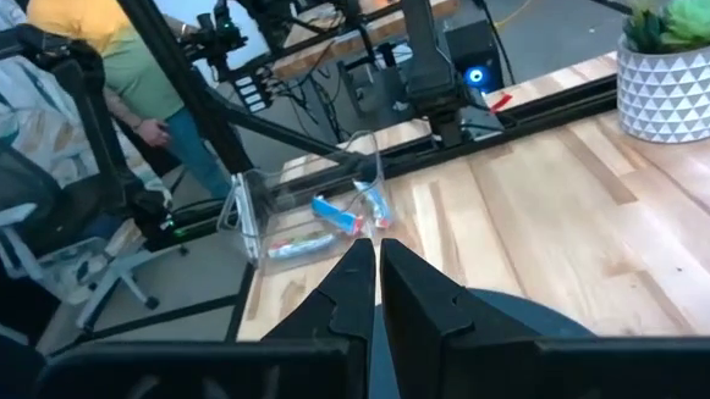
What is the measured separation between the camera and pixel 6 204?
1840 millimetres

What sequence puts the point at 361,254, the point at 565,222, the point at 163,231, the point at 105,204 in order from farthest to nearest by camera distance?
the point at 163,231 → the point at 105,204 → the point at 565,222 → the point at 361,254

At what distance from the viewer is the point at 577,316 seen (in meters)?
0.40

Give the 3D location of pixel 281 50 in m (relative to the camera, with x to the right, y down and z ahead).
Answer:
(-0.323, -0.656, 1.728)

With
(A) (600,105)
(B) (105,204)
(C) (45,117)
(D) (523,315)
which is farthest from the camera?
(C) (45,117)

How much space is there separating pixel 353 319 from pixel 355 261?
0.03 metres

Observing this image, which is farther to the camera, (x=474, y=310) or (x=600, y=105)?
(x=600, y=105)

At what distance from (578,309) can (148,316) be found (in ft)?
6.95

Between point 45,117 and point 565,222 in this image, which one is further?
point 45,117

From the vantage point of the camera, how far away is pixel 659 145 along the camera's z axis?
53.4 centimetres

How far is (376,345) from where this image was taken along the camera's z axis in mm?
454

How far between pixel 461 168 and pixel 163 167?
3.21 metres

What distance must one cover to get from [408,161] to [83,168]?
8.069ft

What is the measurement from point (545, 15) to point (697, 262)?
335.5 centimetres

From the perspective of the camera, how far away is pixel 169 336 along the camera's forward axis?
6.061 ft

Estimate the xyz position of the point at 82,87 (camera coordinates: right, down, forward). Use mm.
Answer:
(-484, -200, 686)

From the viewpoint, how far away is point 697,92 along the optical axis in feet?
1.56

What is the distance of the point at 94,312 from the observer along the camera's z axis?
7.215ft

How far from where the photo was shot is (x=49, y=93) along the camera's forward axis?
238.4 cm

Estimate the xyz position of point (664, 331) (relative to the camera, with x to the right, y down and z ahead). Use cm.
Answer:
(27.7, 11.8, 36.3)

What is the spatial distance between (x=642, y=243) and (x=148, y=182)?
3.25 meters

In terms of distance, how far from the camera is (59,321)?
2.26m

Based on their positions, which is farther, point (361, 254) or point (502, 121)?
point (502, 121)
